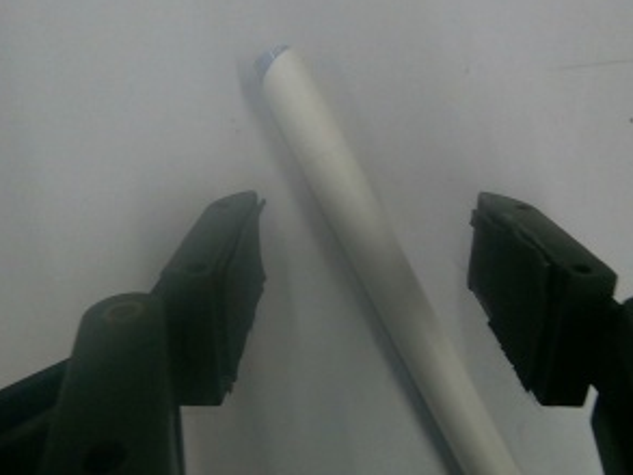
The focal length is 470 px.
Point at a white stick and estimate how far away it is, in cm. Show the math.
Position in the image: (359, 240)
Endpoints: (362, 282), (406, 259)
Size in the image = sqrt((406 - 362)^2 + (282 - 259)^2) = 50 px
Actual size ≈ 1.2 cm
Depth = focal length * actual size / size in the image = 470 * 1.2 / 50 = 11.3 cm
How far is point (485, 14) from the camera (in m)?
0.142
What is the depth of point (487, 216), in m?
0.095
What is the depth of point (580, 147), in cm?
14.7
